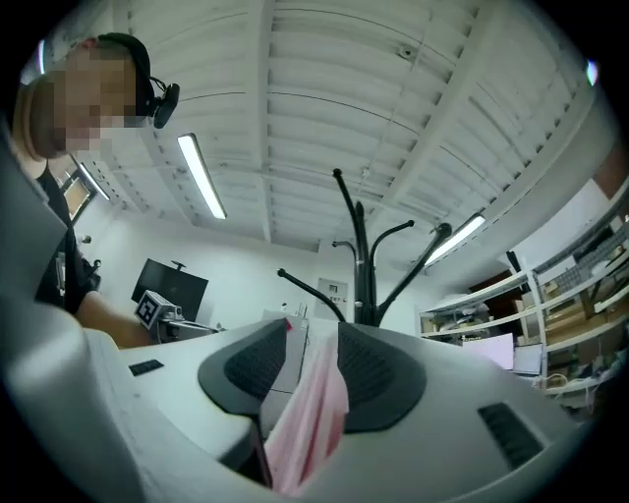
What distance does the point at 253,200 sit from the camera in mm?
1966

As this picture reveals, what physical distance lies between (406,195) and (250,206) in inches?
82.85

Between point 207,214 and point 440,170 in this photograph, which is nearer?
point 440,170

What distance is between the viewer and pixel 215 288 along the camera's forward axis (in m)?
1.98

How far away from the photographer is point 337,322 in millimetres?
1854

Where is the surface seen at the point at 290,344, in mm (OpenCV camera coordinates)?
(-233, 986, 1381)

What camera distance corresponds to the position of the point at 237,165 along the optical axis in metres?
1.50

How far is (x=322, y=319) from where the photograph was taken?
6.054 feet

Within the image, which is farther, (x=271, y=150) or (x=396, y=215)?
(x=396, y=215)

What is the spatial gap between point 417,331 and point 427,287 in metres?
0.97

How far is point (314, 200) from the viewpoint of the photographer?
73.49 inches

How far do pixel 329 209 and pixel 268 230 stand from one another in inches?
38.51

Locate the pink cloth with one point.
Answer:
(314, 414)

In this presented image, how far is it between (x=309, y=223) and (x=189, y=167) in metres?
1.70

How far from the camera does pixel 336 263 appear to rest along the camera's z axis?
2.29 m

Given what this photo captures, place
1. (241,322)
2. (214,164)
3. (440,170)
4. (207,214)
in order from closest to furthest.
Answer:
(440,170)
(214,164)
(241,322)
(207,214)

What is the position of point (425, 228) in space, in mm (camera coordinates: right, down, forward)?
(1656, -312, 1880)

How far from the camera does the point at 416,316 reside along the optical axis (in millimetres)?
2173
